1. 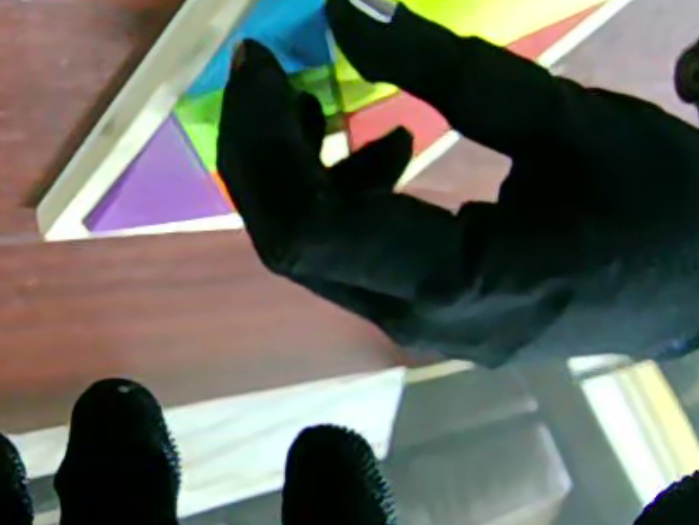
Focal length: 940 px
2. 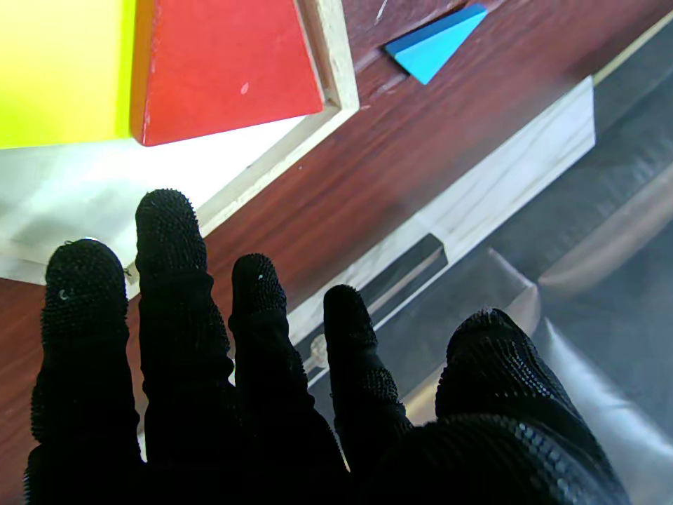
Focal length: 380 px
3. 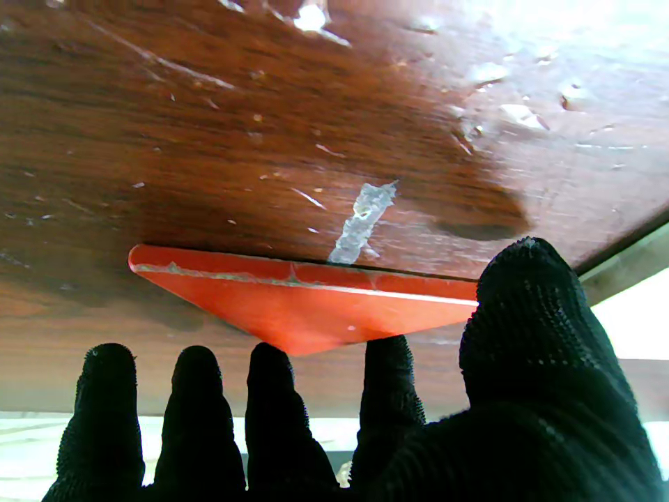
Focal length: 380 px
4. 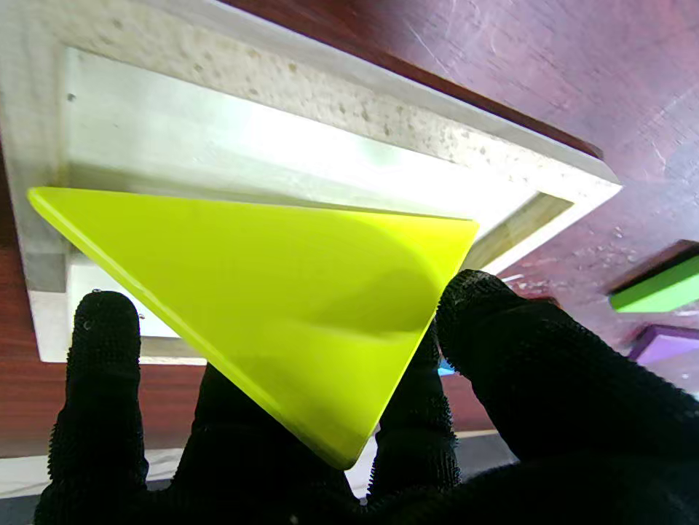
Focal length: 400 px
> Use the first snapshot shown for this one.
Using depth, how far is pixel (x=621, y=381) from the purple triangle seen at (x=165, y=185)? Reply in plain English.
The actual distance between pixel (x=621, y=381) and the purple triangle seen at (x=165, y=185) is close to 93.0 centimetres.
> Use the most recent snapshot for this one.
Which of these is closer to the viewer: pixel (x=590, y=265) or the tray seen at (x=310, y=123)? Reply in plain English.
Of pixel (x=590, y=265) and the tray seen at (x=310, y=123), nearest the camera position is the tray seen at (x=310, y=123).
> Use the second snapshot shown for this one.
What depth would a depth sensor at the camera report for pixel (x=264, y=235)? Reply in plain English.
The image puts pixel (x=264, y=235) at a depth of 27.3 centimetres.
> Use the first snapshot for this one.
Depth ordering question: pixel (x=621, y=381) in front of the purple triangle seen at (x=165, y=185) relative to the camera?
No
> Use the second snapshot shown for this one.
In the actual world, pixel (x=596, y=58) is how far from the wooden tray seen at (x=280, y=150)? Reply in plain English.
Taking depth into account, pixel (x=596, y=58) and the wooden tray seen at (x=280, y=150) are 49.6 centimetres apart.
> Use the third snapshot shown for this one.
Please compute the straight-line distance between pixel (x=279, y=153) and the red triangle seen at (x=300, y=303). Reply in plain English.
The estimated distance from the red triangle seen at (x=300, y=303) to pixel (x=279, y=153) is 5.6 centimetres.
